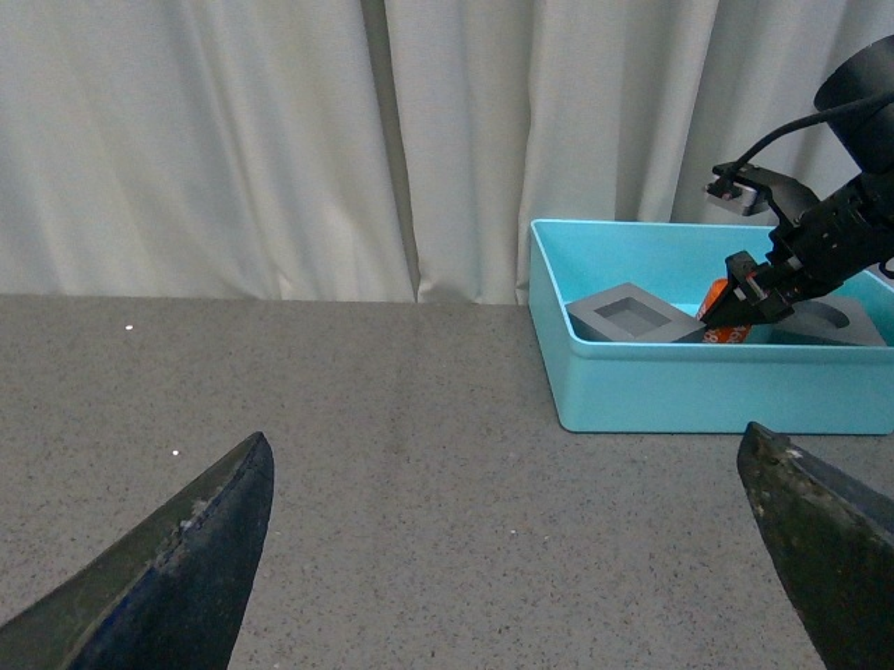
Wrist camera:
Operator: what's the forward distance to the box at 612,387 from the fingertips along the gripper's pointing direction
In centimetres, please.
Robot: ~28.9 centimetres
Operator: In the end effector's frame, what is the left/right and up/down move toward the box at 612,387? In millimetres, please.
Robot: 123 millimetres right and 186 millimetres down
